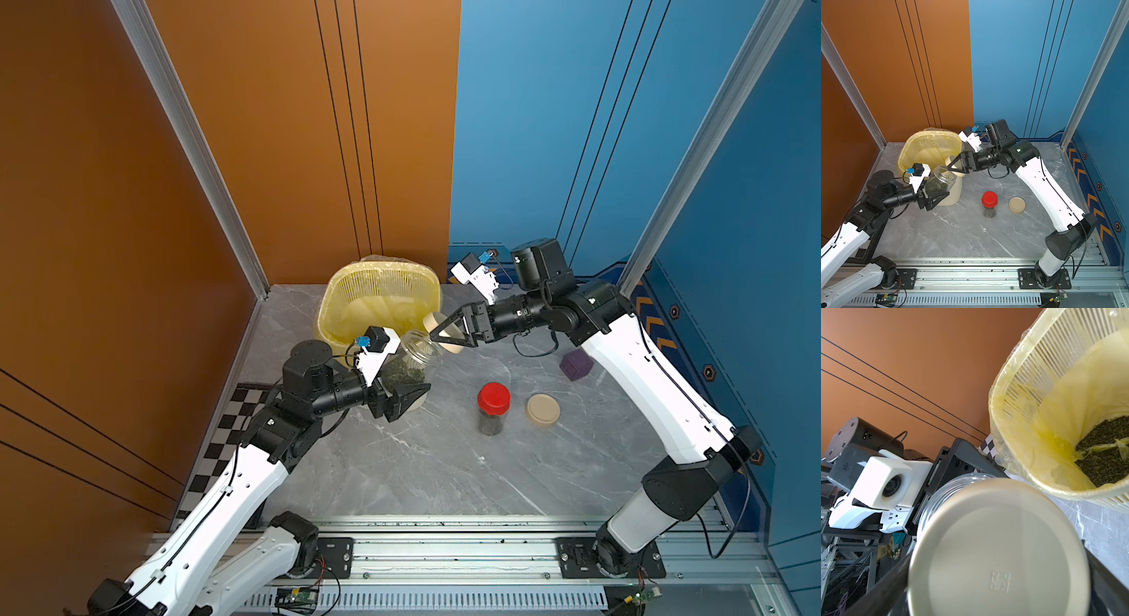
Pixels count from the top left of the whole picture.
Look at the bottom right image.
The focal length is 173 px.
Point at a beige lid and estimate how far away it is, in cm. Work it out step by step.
Position in the image: (998, 547)
Edges: (916, 547), (1083, 547)
Span in the image = 1083 - 916 = 167 px
True span ≈ 7.2 cm
Distance from the camera = focal length * true span / span in the image = 173 * 7.2 / 167 = 7.5 cm
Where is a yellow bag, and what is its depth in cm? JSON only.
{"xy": [1024, 374], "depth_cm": 29.4}
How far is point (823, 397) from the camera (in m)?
0.486
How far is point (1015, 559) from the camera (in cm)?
7.3
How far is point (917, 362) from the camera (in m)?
0.529
